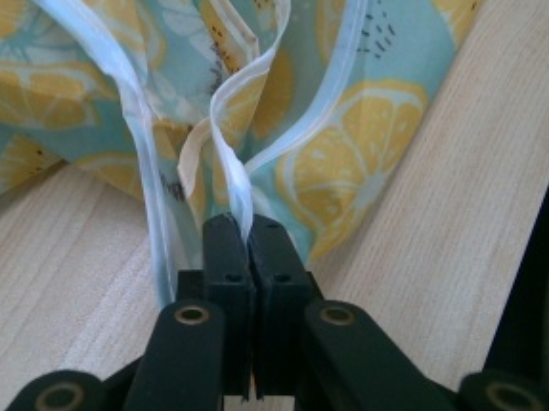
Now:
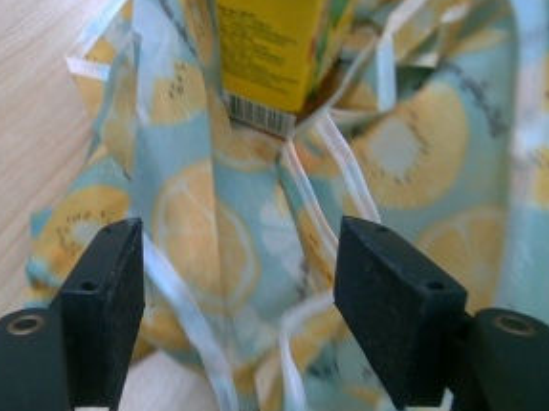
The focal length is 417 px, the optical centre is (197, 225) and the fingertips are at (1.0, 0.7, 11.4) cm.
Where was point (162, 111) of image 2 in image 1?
out of view
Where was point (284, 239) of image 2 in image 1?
[188, 23]
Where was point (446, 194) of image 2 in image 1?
out of view
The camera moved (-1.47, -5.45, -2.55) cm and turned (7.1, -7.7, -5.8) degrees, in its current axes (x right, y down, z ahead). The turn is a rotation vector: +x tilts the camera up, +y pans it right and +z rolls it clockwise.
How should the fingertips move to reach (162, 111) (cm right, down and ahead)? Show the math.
Same point in image 1: out of view, so can't triangulate
Depth ≈ 14.1 cm
Right of the camera = (x - centre x) · depth / focal length = (162 - 197) · 14.1 / 417 = -1.2 cm
Down from the camera = (y - centre y) · depth / focal length = (111 - 225) · 14.1 / 417 = -3.9 cm
From the fingertips = (right, down, depth) - fingertips = (-1.2, -3.9, 14.1) - (1.0, 0.7, 11.4) = (-2.2, -4.6, 2.7) cm
Would the fingertips close on that exact spot? no
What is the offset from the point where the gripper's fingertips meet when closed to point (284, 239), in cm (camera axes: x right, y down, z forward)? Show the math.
Same point in image 1: (188, 23)
Lens distortion: small
With the camera's turn undone = (188, 23) rotated by (-7.1, 7.7, 5.8) degrees = (260, 85)
Parallax in y = 85 - 239 = -154 px
Pixels from centre = 85 - 225 = -140 px
Depth = (focal length · move down - pixels from centre · move ahead) / parallax = (417 · (-5.45) - (-140) · (-2.55)) / (-154) = (-2272.65 - 357) / (-154) = -2629.65 / (-154) = 17.1 cm
Right of the camera = (x - centre x) · depth / focal length = (284 - 197) · 17.1 / 417 = 3.6 cm
Down from the camera = (y - centre y) · depth / focal length = (239 - 225) · 17.1 / 417 = 0.6 cm
From the fingertips = (right, down, depth) - fingertips = (3.6, 0.6, 17.1) - (1.0, 0.7, 11.4) = (2.6, -0.1, 5.7) cm
Would the fingertips close on that exact spot? no
